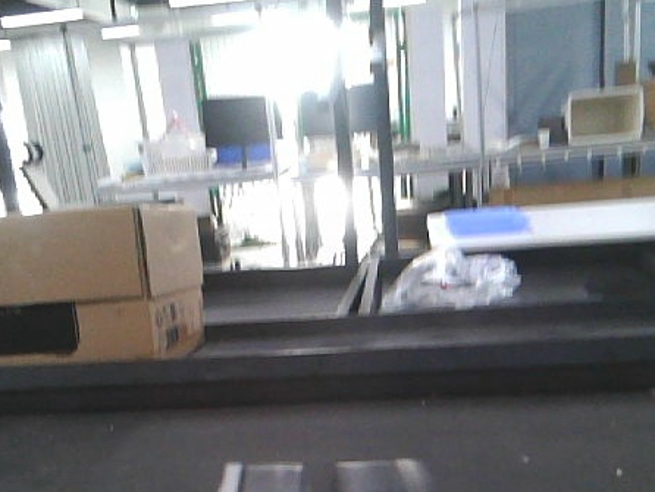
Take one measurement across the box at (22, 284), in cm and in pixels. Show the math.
True size ≈ 21.2 cm
Edges: (20, 216), (26, 362)
Size in the image = sqrt((26 - 20)^2 + (362 - 216)^2) = 146 px
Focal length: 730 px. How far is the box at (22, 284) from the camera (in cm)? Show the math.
Distance = focal length * true size / size in the image = 730 * 21.2 / 146 = 106.0 cm
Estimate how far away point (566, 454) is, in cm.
80.5
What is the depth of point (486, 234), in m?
2.121
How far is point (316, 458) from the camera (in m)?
0.851
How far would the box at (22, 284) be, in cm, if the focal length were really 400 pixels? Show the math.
Distance = focal length * true size / size in the image = 400 * 21.2 / 146 = 58.1 cm
